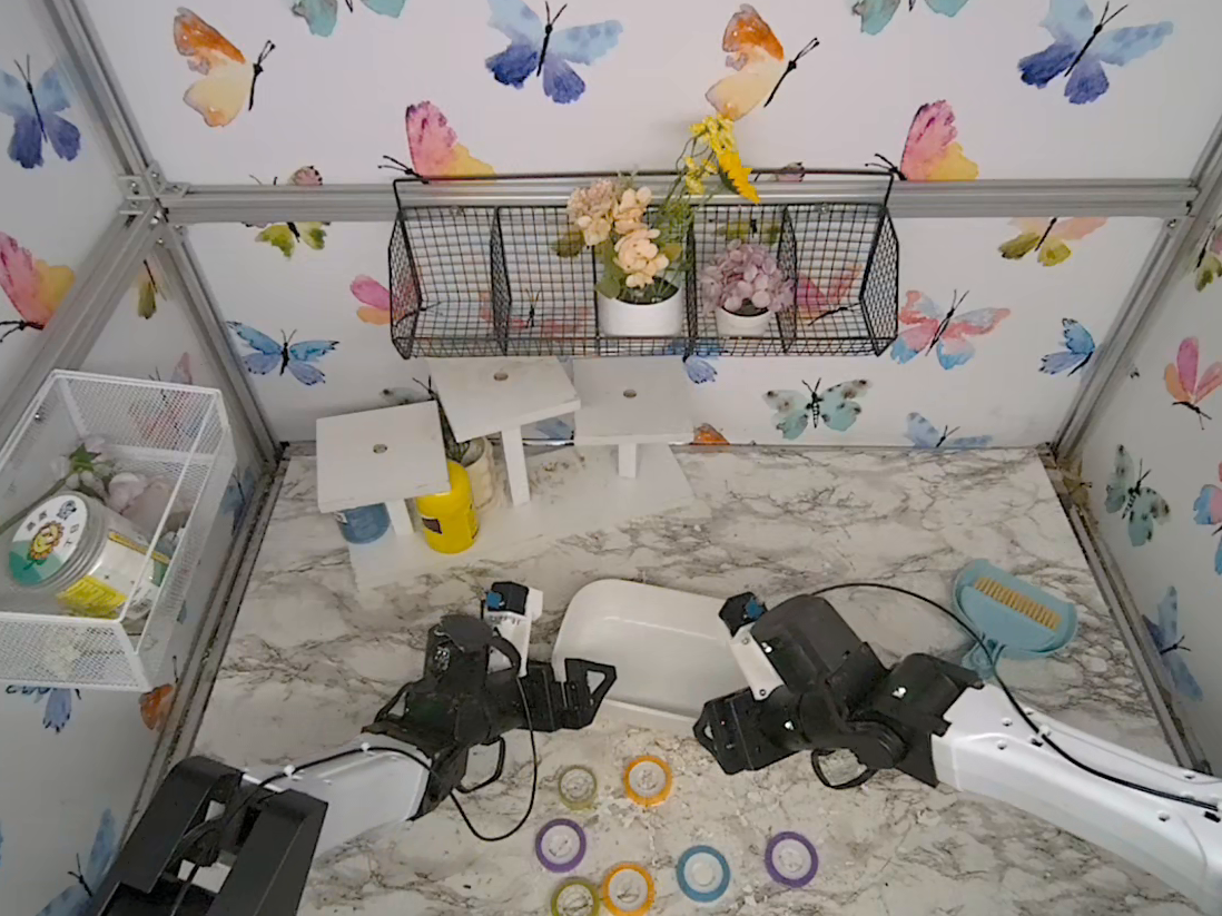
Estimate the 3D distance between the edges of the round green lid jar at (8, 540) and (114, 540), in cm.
8.7
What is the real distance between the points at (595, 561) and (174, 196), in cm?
64.9
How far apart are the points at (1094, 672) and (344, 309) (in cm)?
103.6
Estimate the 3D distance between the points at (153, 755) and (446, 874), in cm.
40.4
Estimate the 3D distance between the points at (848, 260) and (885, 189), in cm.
8.9
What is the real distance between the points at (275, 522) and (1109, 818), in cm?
102.9
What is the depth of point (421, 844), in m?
0.871
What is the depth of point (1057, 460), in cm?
125.1
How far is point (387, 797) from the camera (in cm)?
61.8
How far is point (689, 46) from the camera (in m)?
0.862
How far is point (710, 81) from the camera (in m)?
0.887
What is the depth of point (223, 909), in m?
0.445
